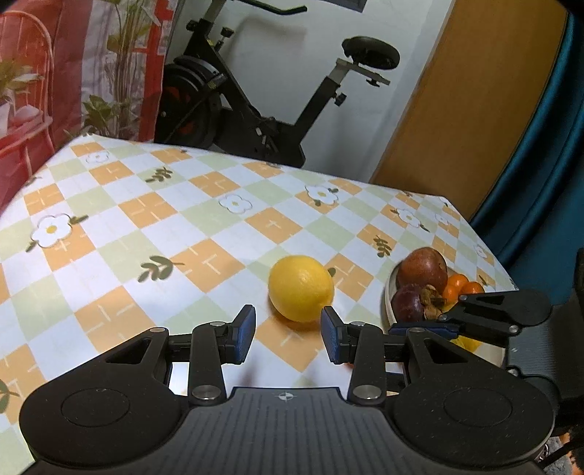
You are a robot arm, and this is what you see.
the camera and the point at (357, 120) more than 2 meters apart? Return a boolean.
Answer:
false
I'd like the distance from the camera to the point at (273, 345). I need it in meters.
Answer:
0.219 meters
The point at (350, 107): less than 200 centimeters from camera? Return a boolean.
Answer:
true
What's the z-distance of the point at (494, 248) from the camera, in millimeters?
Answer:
619 millimeters
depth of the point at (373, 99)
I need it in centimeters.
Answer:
106.5 centimeters
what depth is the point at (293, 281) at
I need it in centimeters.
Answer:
21.5 centimeters
